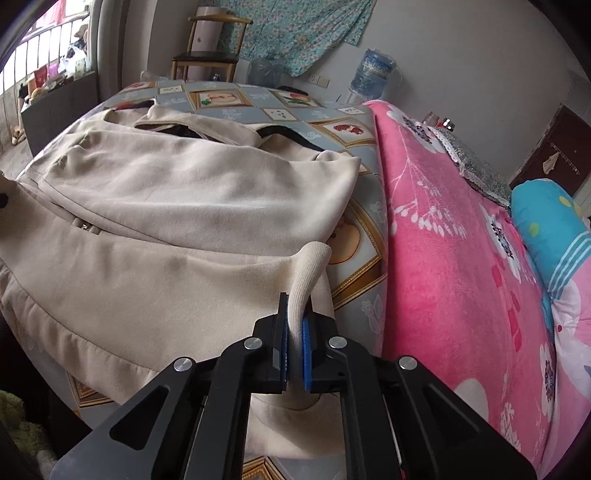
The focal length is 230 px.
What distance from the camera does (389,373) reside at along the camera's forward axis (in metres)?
0.062

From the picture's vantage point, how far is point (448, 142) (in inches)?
22.09

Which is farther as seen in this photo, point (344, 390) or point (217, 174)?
point (217, 174)

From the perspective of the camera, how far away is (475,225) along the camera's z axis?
36.2 centimetres

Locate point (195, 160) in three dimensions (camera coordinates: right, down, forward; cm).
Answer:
(-11.1, -9.5, 23.1)

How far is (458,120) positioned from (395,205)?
2155mm

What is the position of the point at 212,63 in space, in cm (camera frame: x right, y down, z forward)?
(-46.6, -104.3, 94.3)

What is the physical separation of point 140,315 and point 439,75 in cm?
230.0

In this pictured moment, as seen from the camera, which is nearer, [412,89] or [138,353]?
[138,353]

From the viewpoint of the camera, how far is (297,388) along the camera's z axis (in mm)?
87

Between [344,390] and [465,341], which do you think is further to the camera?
[465,341]

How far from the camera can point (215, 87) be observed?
45.1cm

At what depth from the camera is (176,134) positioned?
0.855ft

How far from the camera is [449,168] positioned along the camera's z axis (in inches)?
19.23

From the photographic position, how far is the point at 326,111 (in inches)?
19.41

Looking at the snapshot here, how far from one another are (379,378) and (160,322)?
14.4 centimetres

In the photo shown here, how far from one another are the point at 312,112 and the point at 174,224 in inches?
17.79

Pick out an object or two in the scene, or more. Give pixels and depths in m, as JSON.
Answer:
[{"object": "bed", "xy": [259, 107], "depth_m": 0.422}, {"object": "pink floral blanket", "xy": [454, 266], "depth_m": 0.235}]
